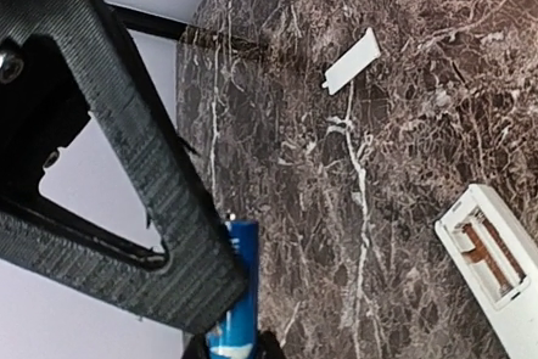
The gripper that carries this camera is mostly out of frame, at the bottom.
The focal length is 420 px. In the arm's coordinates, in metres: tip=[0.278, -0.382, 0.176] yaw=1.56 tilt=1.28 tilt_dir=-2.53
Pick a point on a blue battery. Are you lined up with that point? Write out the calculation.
Blue battery: at (231, 342)
Spot straight below the gripper: (509, 305)
Error right in the picture ≈ 0.019 m, after correcting for the viewing angle (in raw pixels, the point is left of the landing spot)
Error up in the picture ≈ 0.002 m
Picture right, in the arm's axes = (cos(yaw), sin(yaw)) = (cos(1.56), sin(1.56)) = (0.011, 1.000)
Picture up, in the arm's axes = (-sin(yaw), cos(yaw)) = (-1.000, 0.011)
Move = error right × picture right + error up × picture up = 0.019 × (0.011, 1.000) + 0.002 × (-1.000, 0.011) = (-0.002, 0.019) m
New position = tip + move = (0.278, -0.382) + (-0.002, 0.019) = (0.276, -0.363) m
Length of the move = √((-0.002)² + 0.019²) = 0.019 m
Lined up (within 0.02 m)? 0.019 < 0.02, so yes
